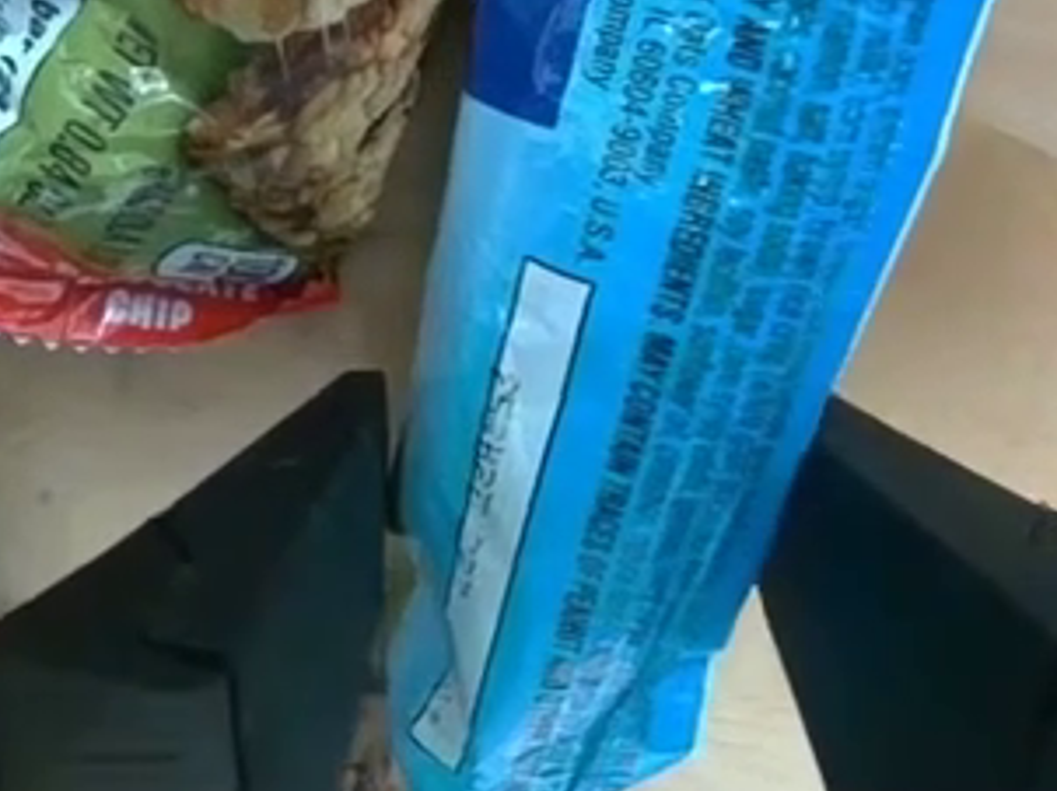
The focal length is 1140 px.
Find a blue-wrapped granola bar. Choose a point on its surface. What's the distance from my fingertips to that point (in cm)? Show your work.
Where the fingertips would meet: pixel (585, 427), depth ≈ 10.9 cm
Blue-wrapped granola bar: pixel (743, 138), depth ≈ 7.4 cm
Ahead = object depth − fingertip depth = 7.4 − 10.9 = -3.5 cm
Right of the fingertips ≈ 0.7 cm
Down from the fingertips ≈ -2.5 cm
Total distance = √(ahead² + right² + down²) = √((-3.5)² + 0.7² + (-2.5)²) = 4.4 cm
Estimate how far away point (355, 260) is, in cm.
10.4
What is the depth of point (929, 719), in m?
0.073
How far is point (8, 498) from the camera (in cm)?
11.8
